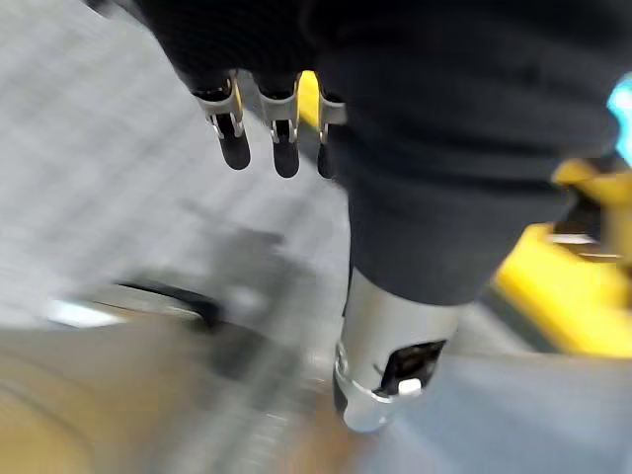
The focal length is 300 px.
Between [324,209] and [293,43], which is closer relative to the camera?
[293,43]

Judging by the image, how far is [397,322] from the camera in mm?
94

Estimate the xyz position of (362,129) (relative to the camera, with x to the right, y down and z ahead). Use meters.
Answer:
(0.009, -0.026, 0.068)

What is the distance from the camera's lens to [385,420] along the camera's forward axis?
17.1 cm

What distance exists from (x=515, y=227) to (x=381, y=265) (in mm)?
32

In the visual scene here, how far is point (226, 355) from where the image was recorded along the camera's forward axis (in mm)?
488

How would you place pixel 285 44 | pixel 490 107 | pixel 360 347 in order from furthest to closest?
1. pixel 360 347
2. pixel 285 44
3. pixel 490 107

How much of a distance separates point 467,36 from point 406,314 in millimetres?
69

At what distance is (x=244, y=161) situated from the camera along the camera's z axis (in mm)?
199

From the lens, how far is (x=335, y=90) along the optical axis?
0.07 m

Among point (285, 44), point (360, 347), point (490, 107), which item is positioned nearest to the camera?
point (490, 107)

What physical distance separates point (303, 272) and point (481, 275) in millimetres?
505

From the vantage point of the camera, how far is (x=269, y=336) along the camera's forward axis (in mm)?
521

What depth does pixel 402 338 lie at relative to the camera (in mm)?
99

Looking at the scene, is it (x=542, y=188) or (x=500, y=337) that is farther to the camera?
(x=500, y=337)

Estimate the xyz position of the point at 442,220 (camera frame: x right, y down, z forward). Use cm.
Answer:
(2.6, -0.6, 6.7)

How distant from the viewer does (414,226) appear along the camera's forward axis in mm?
70

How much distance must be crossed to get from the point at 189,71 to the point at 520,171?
0.10 meters

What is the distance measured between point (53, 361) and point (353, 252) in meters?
0.24

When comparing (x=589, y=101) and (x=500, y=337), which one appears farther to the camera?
(x=500, y=337)

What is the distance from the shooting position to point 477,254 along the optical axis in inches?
2.83

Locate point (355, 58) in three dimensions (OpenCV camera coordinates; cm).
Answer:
(0.6, -3.8, 6.0)

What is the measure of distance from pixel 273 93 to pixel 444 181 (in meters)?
0.12
